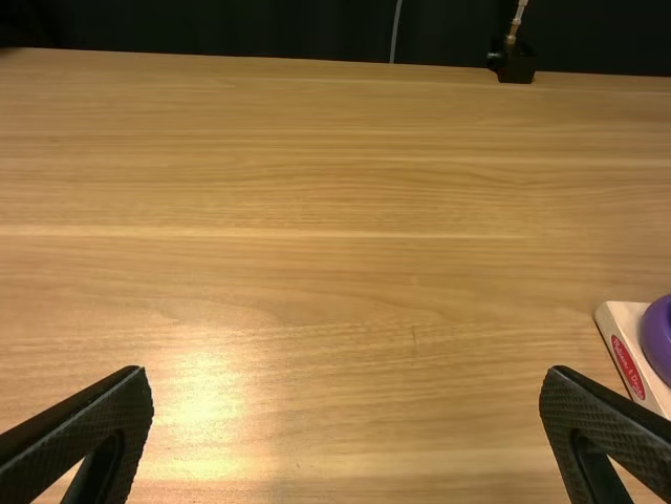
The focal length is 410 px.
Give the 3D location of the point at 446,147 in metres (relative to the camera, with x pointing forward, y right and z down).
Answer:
(0.413, 0.108, -0.103)

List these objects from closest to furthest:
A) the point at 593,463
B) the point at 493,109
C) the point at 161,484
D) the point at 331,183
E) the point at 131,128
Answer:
the point at 593,463
the point at 161,484
the point at 331,183
the point at 131,128
the point at 493,109

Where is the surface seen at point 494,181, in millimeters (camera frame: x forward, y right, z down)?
(375, 142, -63)

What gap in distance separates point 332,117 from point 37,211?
285 mm

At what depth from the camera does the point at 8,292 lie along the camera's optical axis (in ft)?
0.83

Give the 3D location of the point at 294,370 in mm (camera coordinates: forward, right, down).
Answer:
(228, -25, 67)

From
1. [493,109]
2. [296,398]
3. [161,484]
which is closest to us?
[161,484]

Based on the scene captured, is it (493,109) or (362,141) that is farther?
(493,109)

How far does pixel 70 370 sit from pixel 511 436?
235 millimetres

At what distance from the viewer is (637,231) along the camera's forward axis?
335 mm

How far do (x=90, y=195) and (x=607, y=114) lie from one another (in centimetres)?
56.4

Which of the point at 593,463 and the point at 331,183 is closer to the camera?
the point at 593,463

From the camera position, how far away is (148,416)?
0.08 meters

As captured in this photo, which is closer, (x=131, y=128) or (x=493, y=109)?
(x=131, y=128)

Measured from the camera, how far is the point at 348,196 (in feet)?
1.13

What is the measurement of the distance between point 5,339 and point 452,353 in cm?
25.6

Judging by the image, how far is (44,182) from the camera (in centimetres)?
33.5

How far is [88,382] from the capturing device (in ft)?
0.71

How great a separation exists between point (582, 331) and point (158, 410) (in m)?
0.25

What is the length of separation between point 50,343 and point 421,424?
0.690ft

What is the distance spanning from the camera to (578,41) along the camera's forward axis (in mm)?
574

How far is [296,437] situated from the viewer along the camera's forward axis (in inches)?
7.95

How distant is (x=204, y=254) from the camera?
0.29 meters
